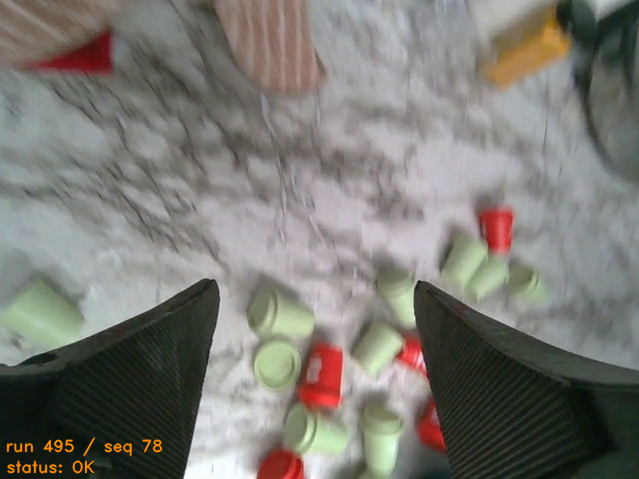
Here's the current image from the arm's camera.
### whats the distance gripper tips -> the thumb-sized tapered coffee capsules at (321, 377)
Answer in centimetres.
16 cm

